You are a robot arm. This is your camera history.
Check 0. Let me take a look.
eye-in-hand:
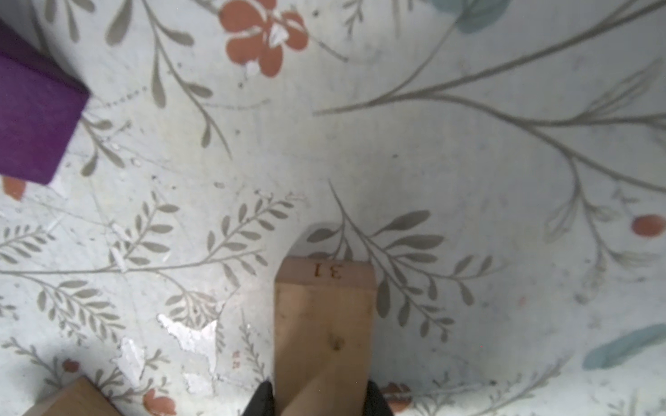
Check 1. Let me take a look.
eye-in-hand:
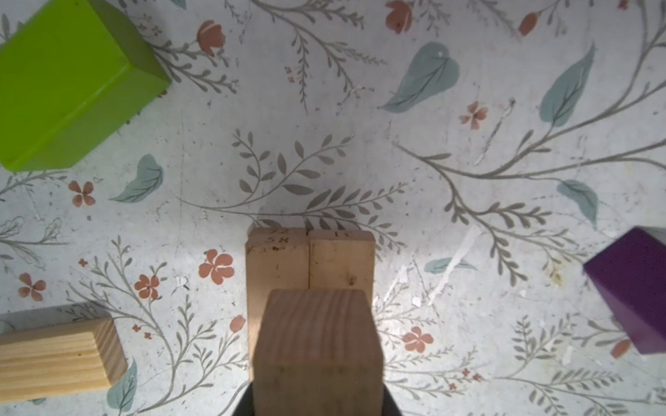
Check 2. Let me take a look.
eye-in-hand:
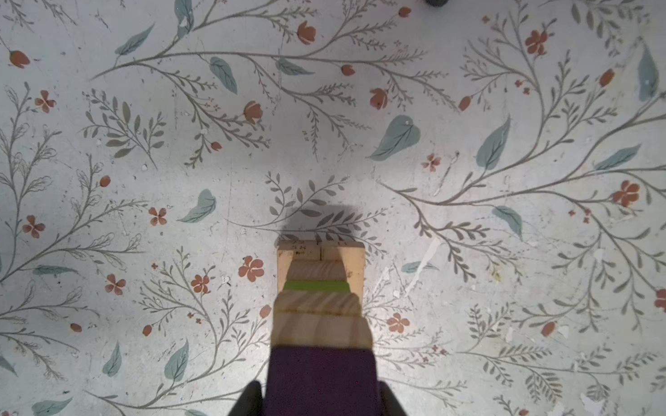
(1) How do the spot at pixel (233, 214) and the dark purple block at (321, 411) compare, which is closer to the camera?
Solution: the dark purple block at (321, 411)
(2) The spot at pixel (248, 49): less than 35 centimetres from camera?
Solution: yes
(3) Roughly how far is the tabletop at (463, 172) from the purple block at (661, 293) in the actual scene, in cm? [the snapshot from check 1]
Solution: 9.4 centimetres
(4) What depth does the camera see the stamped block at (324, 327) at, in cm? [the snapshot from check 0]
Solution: 7.3 centimetres
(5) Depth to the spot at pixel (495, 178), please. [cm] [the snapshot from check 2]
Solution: 19.8 centimetres
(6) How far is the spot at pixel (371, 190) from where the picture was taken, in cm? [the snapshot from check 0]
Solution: 7.9 centimetres
